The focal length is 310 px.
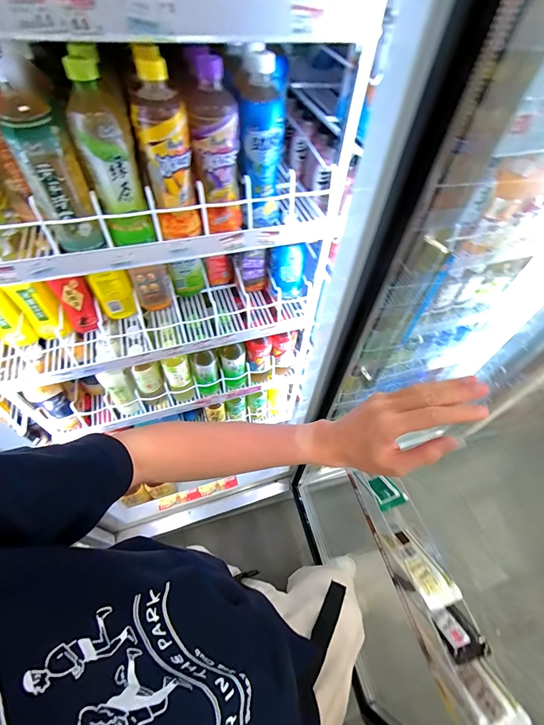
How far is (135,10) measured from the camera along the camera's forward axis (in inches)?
11.68

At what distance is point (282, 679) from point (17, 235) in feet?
2.462

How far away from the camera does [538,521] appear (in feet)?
4.704

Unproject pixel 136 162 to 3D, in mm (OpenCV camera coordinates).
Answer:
(-182, -268, 420)

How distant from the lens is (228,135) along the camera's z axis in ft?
1.364

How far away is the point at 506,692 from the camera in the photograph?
13.08 inches

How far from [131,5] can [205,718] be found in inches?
23.90

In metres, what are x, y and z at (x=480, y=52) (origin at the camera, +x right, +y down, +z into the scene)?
(0.163, -0.241, 0.243)

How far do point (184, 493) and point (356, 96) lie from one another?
4.023 feet

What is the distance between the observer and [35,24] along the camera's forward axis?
286mm

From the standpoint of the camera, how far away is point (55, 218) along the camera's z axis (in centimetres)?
42.9

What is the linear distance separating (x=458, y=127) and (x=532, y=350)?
2.982 ft

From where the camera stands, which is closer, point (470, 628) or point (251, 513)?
point (470, 628)

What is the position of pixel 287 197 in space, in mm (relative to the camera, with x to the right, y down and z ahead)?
(26, -273, 516)

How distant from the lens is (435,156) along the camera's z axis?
0.983 feet

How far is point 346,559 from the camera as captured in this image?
1.213m

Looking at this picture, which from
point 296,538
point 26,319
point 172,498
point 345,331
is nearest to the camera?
point 345,331

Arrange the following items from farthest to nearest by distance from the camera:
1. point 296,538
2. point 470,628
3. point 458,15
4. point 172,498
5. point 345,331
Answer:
point 296,538 > point 172,498 > point 345,331 > point 470,628 > point 458,15

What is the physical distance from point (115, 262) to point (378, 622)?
4.412 ft

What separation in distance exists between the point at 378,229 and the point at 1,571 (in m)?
0.457

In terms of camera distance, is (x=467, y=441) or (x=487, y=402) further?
(x=467, y=441)

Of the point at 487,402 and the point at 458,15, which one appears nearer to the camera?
the point at 458,15

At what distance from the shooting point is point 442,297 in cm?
90.4
